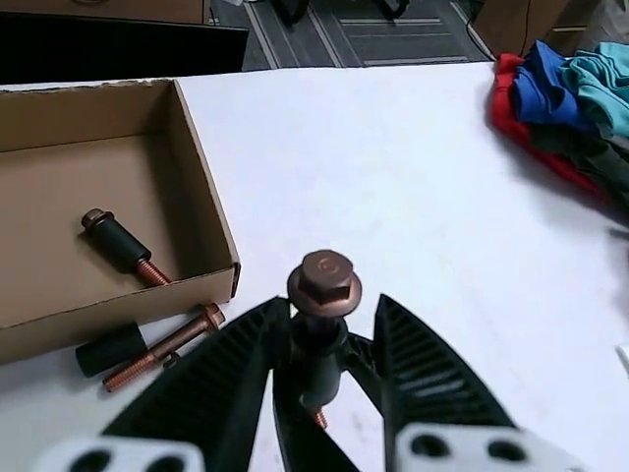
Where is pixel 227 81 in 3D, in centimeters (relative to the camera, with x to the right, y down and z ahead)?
(-8.4, -14.7, 42.7)

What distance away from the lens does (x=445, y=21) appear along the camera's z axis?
216.7cm

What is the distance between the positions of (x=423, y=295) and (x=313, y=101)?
0.716ft

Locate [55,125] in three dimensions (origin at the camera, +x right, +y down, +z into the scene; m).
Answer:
(-0.193, -0.081, 0.331)

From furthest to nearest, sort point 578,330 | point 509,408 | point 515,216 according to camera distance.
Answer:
point 515,216 → point 578,330 → point 509,408

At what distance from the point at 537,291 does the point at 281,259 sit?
217 mm

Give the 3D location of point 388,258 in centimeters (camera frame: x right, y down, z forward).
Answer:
(6.0, 1.9, 35.9)

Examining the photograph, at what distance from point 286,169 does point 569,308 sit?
266 mm

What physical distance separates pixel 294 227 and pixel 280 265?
3.8cm

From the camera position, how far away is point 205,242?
327 millimetres

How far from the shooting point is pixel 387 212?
384 millimetres

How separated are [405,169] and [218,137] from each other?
0.569 ft

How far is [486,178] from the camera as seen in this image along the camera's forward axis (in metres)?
0.434

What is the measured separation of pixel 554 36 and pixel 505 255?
1.824 m

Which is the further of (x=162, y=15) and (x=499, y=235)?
(x=162, y=15)

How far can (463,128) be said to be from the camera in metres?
0.466

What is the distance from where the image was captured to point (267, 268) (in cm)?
33.0

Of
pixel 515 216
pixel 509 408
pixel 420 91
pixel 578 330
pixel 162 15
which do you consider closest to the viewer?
pixel 509 408

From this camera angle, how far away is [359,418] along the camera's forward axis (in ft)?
0.936

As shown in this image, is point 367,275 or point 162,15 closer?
point 367,275

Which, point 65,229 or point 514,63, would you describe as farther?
point 514,63

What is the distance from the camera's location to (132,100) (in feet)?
1.122

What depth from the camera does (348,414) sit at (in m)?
0.285
